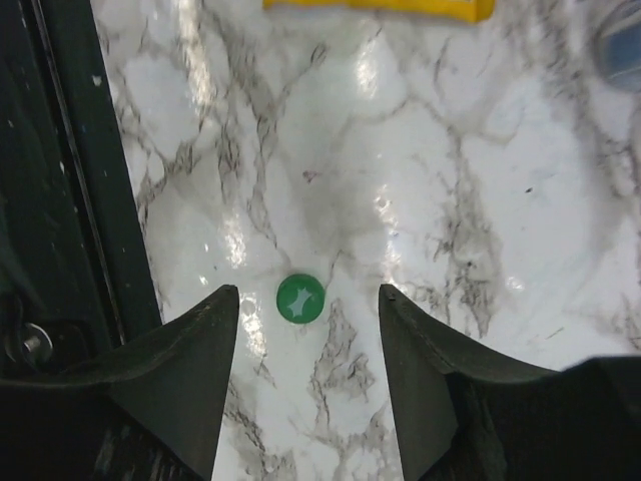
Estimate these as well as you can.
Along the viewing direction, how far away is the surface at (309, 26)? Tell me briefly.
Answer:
It's about 22.0cm away.
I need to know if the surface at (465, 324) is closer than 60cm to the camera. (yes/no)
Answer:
Yes
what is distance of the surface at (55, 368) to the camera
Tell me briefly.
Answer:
I'd say 24.9cm.
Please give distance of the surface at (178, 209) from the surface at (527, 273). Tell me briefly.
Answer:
22.3cm
